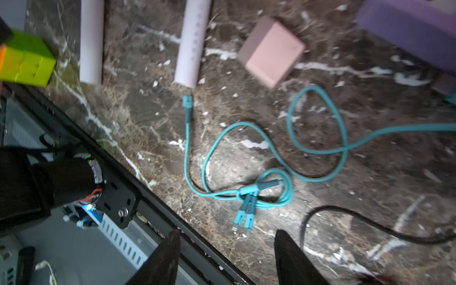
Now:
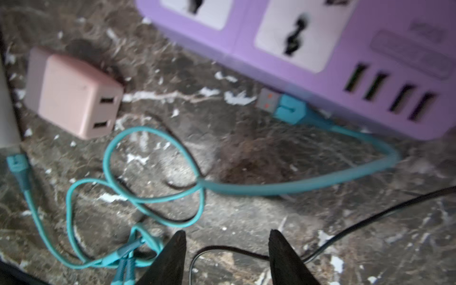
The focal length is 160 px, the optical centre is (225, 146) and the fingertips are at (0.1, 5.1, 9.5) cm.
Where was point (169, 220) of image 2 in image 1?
[299, 174]
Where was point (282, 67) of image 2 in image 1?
out of view
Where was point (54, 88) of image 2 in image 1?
[269, 45]
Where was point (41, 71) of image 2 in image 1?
[265, 31]
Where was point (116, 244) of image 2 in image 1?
[239, 184]
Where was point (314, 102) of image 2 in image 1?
out of view
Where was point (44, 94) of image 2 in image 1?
[259, 48]
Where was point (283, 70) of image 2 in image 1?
out of view
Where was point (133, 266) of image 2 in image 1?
[255, 204]
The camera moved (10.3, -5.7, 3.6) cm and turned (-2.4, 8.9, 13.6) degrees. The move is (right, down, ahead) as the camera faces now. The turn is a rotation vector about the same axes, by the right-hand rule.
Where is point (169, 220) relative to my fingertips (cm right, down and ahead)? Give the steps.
In image 1: (299, 174)
Lens distortion: small
With the camera's turn undone = (299, 174) rotated by (2.4, -8.9, -13.6) degrees = (274, 152)
Parallax in x = 274 − 169 = 105 px
Pixels from centre = 274 − 225 = 49 px
Depth = (focal length × move right − pixels from centre × move ahead) ÷ parallax = (160 × 10.3 − 49 × 3.6) ÷ 105 = (1648 − 176.4) ÷ 105 = 1471.6 ÷ 105 = 14.0 cm
Right of the camera ≈ -4.9 cm
Down from the camera ≈ 6.1 cm
From the fingertips = (right, down, depth) − fingertips = (-4.9, 6.1, 14.0) − (0.1, 5.1, 9.5) = (-5.0, 1.0, 4.5) cm
Between the fingers? no
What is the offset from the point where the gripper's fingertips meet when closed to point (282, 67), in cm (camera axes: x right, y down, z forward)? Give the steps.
In image 1: out of view, so can't triangulate
Depth by eye ≈ 7.6 cm
Right of the camera ≈ 2.7 cm
Down from the camera ≈ -3.5 cm
From the fingertips = (right, down, depth) − fingertips = (2.7, -3.5, 7.6) − (0.1, 5.1, 9.5) = (2.6, -8.6, -1.9) cm
Between the fingers? no
